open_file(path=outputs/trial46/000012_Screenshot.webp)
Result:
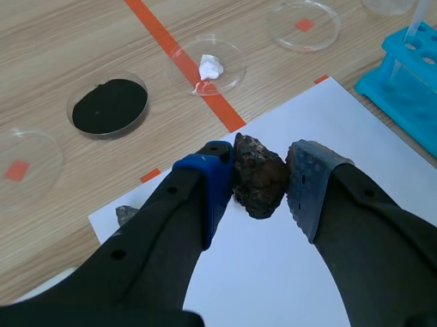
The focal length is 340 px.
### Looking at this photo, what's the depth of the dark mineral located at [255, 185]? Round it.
~0.12 m

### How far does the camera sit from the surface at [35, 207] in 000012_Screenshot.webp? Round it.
~0.32 m

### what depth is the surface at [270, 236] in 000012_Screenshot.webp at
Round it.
~0.29 m

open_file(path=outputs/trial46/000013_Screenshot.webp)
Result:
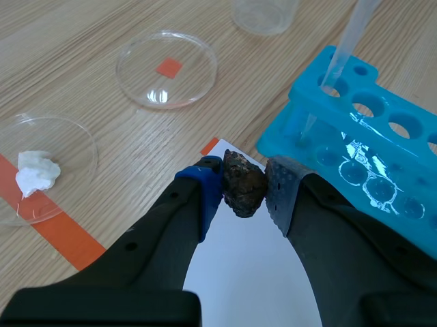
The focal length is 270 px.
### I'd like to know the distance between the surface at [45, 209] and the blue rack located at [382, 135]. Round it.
~0.21 m

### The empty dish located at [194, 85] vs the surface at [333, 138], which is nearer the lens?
the surface at [333, 138]

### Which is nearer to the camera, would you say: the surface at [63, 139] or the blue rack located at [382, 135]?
the blue rack located at [382, 135]

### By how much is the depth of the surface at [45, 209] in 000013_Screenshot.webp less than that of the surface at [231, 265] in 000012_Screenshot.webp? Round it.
0.10 m

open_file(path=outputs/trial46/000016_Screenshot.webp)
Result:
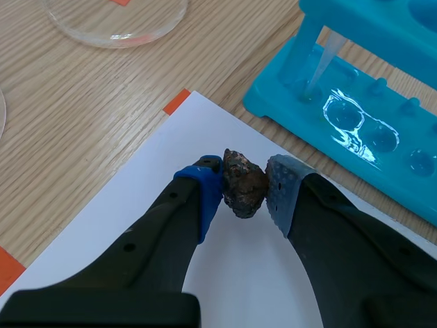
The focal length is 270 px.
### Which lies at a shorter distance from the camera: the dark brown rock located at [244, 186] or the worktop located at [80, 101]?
the dark brown rock

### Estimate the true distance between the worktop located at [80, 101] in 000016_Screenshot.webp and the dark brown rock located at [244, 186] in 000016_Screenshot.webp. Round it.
~0.10 m

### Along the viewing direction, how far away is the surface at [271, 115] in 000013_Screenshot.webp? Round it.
~0.23 m

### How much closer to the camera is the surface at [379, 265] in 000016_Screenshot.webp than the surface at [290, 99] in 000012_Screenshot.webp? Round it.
0.30 m

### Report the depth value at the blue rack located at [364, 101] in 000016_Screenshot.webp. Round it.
~0.15 m

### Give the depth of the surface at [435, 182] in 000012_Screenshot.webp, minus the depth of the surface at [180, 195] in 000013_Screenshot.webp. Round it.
0.21 m

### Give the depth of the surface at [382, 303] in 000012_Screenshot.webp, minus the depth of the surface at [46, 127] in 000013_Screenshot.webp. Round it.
-0.13 m

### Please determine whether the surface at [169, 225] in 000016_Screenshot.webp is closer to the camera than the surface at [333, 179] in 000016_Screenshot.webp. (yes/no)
yes

